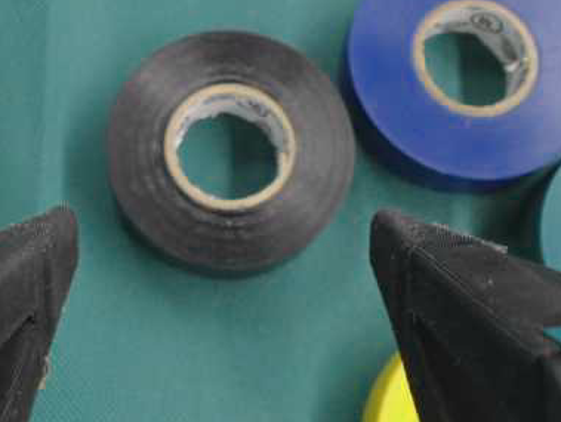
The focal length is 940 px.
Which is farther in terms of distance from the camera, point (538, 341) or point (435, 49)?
point (435, 49)

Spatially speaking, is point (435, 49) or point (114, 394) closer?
point (114, 394)

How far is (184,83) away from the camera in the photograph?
0.267m

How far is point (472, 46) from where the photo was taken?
0.994 ft

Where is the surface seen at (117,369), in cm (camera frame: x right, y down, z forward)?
(-4.5, 4.4, 26.1)

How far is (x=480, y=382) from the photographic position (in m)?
0.113

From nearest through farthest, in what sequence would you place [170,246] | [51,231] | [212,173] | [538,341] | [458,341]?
[538,341], [458,341], [51,231], [170,246], [212,173]

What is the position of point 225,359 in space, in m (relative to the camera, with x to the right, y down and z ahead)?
(-0.015, 0.042, 0.266)

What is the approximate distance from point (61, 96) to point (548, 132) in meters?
0.143

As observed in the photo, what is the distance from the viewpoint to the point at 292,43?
294 mm

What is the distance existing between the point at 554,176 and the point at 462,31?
0.187ft

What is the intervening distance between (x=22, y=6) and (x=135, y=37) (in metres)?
0.036

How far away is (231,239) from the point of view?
0.848 ft

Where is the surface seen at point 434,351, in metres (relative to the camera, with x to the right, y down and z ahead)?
(0.022, 0.020, 0.140)

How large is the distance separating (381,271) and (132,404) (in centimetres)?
12.2

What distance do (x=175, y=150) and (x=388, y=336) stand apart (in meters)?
0.081

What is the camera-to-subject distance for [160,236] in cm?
25.5

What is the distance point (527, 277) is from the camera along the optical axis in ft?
0.395

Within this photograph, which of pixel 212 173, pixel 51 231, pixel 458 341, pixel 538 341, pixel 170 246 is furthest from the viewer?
pixel 212 173

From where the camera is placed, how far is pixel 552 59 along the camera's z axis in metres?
0.286

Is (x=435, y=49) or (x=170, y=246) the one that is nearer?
(x=170, y=246)

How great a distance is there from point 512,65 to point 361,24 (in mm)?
47

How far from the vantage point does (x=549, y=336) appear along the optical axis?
0.100m
